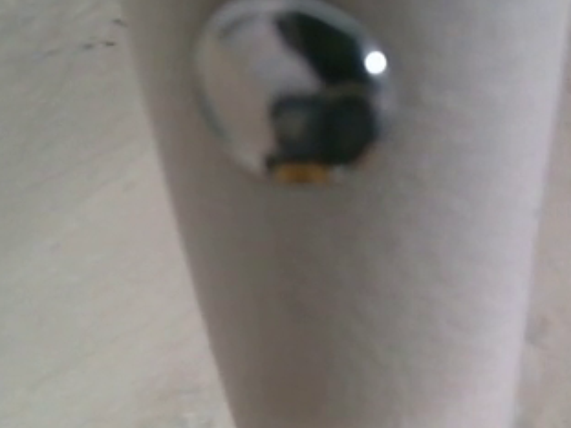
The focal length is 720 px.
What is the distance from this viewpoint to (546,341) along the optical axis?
0.364m

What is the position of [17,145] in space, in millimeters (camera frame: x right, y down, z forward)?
(-104, -27, 294)

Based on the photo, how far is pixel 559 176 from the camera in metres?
0.442

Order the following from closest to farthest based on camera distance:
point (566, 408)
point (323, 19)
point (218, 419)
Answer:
point (323, 19), point (218, 419), point (566, 408)

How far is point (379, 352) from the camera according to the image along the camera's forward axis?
4.3cm

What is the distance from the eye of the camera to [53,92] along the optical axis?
1.028 ft

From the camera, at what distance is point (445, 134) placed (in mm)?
39

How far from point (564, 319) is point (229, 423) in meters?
0.205

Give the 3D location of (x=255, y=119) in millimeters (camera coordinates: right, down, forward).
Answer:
(-2, -5, 39)

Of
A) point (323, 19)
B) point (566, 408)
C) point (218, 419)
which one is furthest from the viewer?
point (566, 408)

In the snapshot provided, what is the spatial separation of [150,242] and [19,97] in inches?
3.14

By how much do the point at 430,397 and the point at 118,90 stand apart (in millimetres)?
302

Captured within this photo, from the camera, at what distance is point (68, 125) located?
309 millimetres

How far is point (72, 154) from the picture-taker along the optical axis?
0.302 m

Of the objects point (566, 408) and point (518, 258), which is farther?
point (566, 408)

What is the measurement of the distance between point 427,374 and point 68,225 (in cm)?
25.9

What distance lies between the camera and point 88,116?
314 mm

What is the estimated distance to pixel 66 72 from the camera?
1.054 feet

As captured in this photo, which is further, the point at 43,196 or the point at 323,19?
the point at 43,196

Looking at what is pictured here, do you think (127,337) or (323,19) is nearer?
(323,19)

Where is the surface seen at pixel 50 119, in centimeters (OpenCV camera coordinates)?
(-9.5, -3.8, 30.6)
